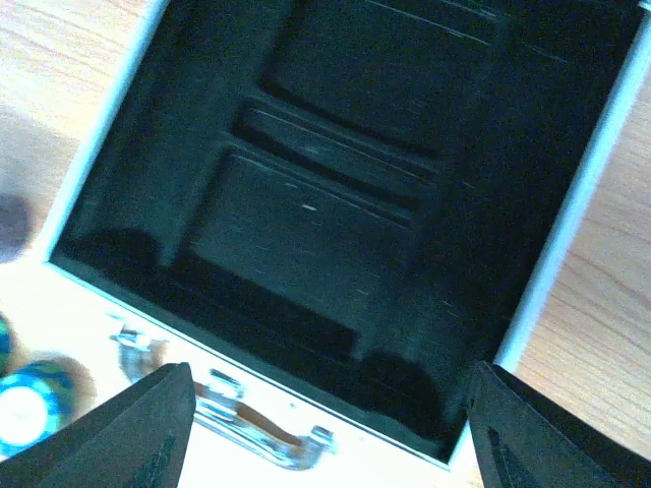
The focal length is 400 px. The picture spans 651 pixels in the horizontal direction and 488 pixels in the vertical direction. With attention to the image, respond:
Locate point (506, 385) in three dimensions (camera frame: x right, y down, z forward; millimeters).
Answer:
(35, 28, 76)

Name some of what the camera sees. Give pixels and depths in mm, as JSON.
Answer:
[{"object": "open black-lined silver aluminium case", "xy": [306, 225], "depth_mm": 193}]

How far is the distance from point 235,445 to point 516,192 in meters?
0.180

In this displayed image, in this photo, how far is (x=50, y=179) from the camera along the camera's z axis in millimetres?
218

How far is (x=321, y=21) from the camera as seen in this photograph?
19.7 centimetres

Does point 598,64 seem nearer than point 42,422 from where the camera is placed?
Yes

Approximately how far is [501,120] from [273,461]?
0.636ft

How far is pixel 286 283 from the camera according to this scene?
19.2 cm

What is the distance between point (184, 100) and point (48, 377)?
155 mm

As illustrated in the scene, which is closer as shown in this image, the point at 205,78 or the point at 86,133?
the point at 205,78

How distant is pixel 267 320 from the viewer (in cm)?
19.0

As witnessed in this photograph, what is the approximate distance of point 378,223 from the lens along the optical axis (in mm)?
188

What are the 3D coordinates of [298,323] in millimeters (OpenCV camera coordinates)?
(-13, 38, 188)

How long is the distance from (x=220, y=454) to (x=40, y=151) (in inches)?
7.49

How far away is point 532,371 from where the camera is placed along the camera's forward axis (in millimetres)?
181

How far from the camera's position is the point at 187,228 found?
7.77 inches

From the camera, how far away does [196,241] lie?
19.7 cm
